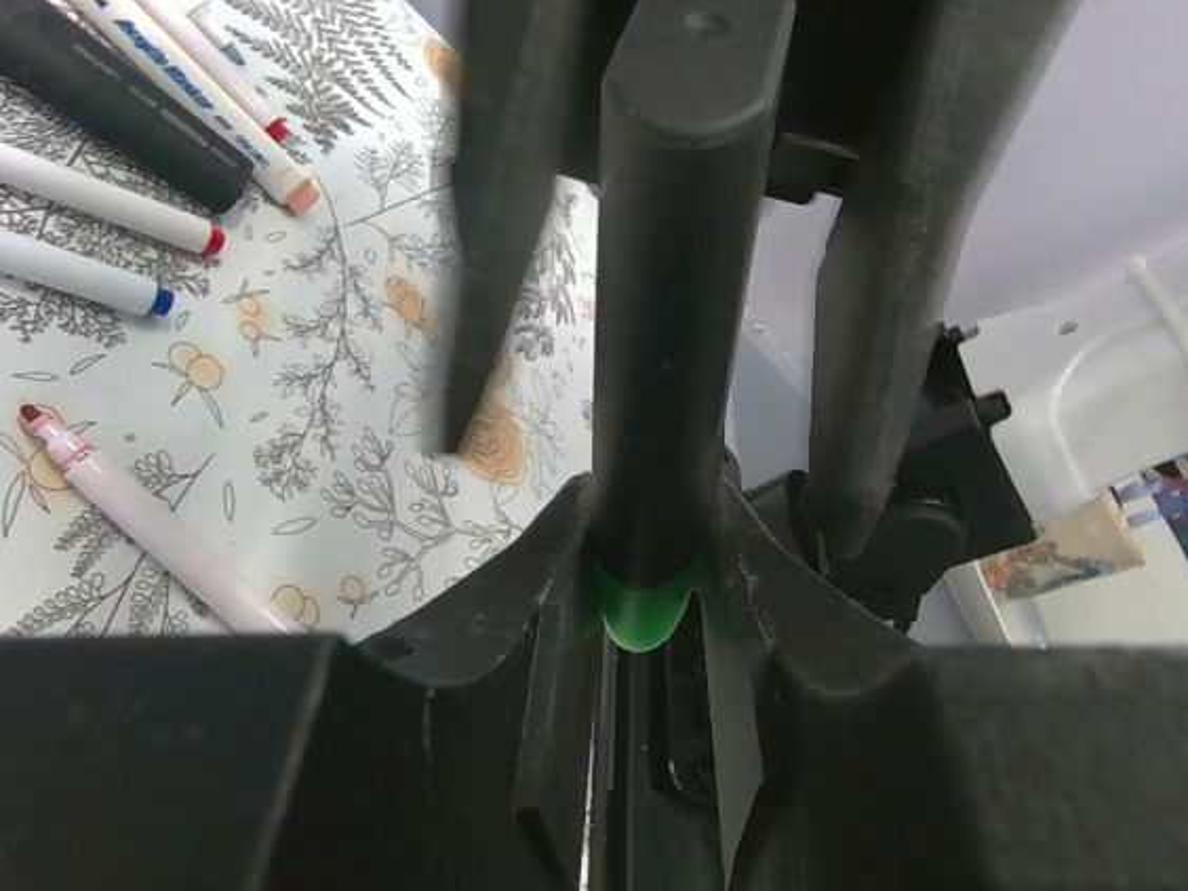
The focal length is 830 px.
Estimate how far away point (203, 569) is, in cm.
18.5
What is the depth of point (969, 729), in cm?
3.1
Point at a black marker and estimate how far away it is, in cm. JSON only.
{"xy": [53, 57], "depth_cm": 21.0}
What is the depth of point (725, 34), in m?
0.08
